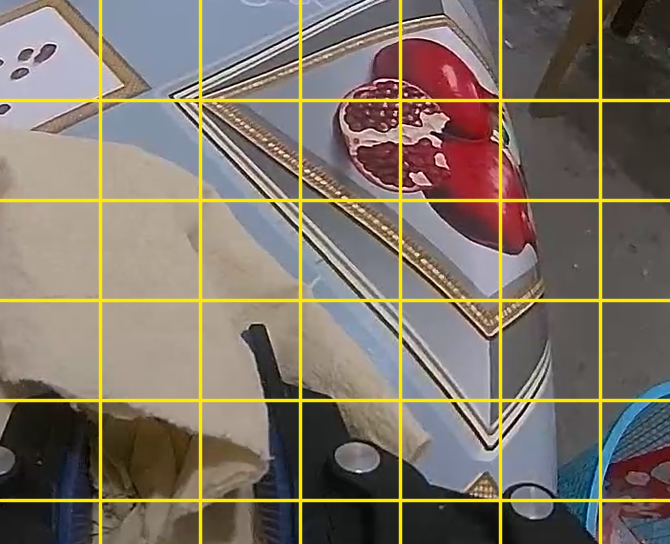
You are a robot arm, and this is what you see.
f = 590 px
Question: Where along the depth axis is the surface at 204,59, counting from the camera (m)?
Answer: 0.176 meters.

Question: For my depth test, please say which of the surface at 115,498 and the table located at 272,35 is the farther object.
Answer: The table located at 272,35.

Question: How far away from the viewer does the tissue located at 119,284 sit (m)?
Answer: 0.082 meters.

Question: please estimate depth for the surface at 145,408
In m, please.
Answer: 0.072 meters.

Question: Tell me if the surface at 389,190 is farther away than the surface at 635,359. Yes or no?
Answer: No.

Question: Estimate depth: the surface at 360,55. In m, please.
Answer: 0.186 meters.

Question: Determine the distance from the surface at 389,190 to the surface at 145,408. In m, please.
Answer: 0.103 meters.

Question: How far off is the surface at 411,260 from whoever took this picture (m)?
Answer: 0.150 meters.

